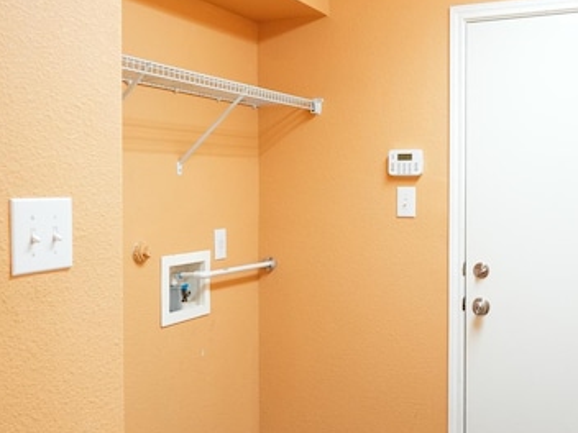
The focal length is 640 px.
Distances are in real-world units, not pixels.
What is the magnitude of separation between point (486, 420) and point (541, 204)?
87 cm

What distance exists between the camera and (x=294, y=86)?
2.77 m

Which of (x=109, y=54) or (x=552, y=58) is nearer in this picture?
(x=109, y=54)

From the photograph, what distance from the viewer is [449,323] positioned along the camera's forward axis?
2.47 meters

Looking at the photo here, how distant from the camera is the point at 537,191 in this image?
229cm

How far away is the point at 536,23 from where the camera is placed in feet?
7.47

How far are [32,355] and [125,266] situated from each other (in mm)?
1153

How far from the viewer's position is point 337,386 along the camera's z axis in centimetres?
273

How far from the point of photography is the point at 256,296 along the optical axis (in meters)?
2.88

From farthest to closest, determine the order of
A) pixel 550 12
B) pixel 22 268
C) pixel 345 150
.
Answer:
1. pixel 345 150
2. pixel 550 12
3. pixel 22 268

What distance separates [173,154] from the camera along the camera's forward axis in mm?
2365

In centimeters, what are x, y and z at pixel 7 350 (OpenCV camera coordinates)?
(-40, 19, 99)

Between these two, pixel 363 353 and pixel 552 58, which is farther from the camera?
pixel 363 353

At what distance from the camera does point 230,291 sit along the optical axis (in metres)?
2.70

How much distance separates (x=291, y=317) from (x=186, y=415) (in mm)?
602

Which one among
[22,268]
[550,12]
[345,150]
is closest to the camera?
[22,268]

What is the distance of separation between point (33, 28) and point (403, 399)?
2076 millimetres

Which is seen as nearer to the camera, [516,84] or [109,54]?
[109,54]

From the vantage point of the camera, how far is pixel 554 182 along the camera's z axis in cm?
226

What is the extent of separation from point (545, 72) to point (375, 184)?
80 cm

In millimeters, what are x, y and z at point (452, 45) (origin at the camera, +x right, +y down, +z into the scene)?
(635, -668, 2419)

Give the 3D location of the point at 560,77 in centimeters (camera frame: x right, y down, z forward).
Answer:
(100, -51, 224)

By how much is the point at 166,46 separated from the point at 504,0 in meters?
1.25
